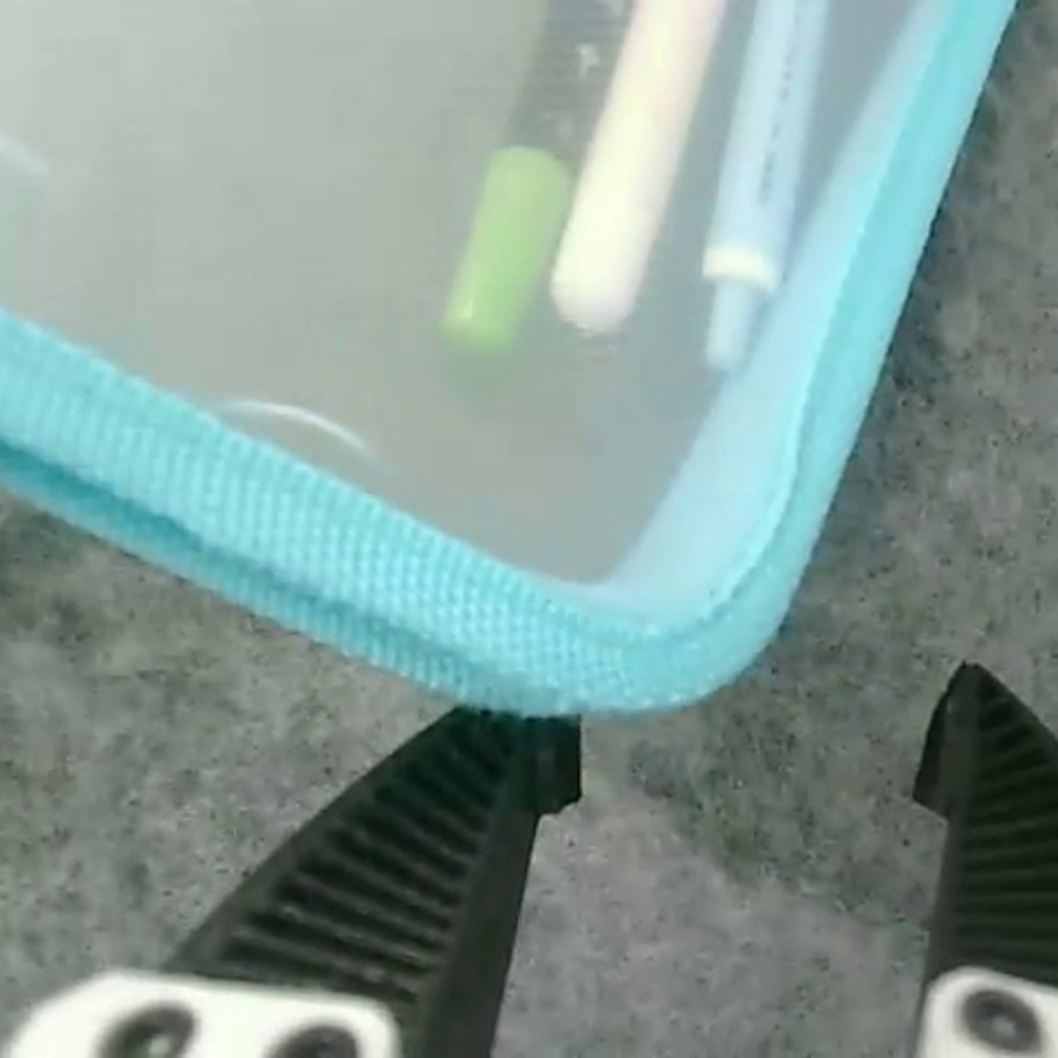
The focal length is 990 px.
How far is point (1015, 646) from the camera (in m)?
0.186
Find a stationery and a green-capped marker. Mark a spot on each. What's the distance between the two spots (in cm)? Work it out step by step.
Stationery: pixel (629, 155), depth ≈ 16.8 cm
Green-capped marker: pixel (505, 245), depth ≈ 16.6 cm
Offset in the image plane ≈ 2.6 cm
Depth offset = 16.8 - 16.6 = 0.2 cm
Distance = √(offset in the image plane² + depth offset²) = √(2.6² + 0.2²) = 2.6 cm
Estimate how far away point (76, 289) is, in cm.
16.2
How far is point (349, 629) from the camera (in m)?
0.102
